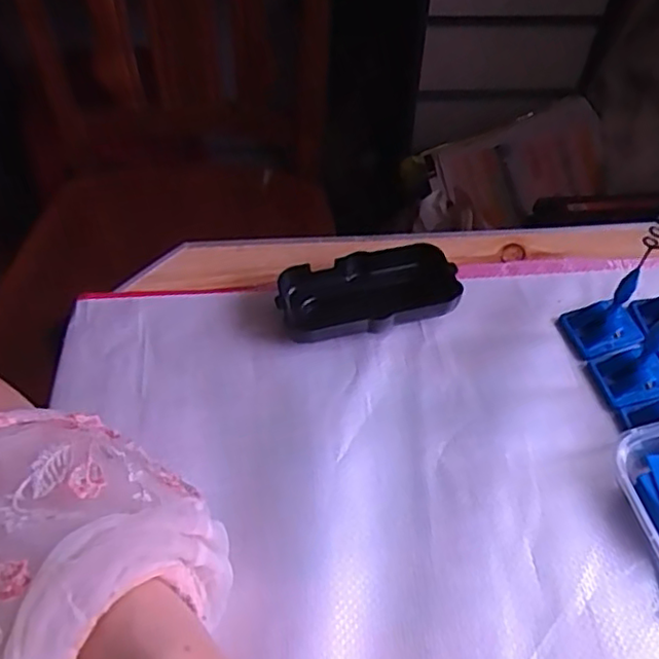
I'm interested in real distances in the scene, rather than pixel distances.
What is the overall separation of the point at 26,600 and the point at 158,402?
150 millimetres

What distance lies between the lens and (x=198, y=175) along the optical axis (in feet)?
3.38

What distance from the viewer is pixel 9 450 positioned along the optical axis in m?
0.29

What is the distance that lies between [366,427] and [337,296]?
93mm

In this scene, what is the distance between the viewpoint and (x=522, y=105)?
118.5 cm

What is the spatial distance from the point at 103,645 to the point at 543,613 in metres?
0.19

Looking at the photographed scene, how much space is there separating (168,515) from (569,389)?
241 mm

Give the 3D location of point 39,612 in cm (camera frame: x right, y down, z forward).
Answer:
(-10.0, 9.7, 23.9)

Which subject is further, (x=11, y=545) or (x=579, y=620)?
(x=579, y=620)

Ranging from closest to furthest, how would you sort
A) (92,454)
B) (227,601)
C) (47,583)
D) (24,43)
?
(47,583) < (92,454) < (227,601) < (24,43)

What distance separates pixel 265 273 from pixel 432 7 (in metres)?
0.75

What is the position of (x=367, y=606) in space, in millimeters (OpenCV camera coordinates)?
(18, 129, 315)

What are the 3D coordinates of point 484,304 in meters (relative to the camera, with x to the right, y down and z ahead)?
(0.102, -0.016, 0.423)

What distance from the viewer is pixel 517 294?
427 mm

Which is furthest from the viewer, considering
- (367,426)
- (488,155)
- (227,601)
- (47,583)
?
(488,155)

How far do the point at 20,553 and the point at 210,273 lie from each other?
22.0 cm

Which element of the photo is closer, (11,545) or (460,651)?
(11,545)

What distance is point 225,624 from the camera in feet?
1.02

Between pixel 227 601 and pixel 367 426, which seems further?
pixel 367 426

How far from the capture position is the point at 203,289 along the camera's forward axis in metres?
0.43

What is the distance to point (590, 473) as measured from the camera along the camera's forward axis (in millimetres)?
355

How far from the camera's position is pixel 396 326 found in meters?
0.41

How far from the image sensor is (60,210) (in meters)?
1.07
